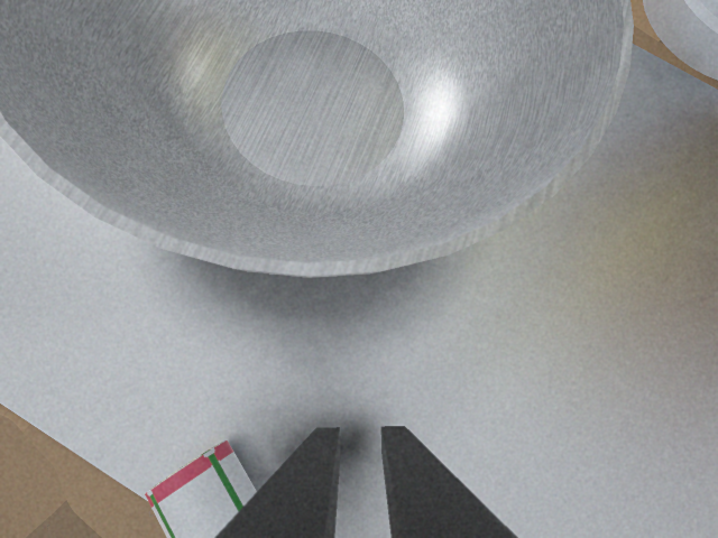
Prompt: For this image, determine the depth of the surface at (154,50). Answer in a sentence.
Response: That's 17.0 cm.

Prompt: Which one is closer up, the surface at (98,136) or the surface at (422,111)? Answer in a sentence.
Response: The surface at (98,136) is closer to the camera.

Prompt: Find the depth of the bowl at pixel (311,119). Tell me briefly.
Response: Looks like 18.4 cm.

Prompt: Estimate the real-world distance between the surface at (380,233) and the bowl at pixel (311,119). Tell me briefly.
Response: Somewhere around 6.6 cm.

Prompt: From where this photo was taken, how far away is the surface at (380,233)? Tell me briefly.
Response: 15.0 cm from the camera.

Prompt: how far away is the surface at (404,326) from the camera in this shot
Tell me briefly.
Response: Approximately 16.7 cm.

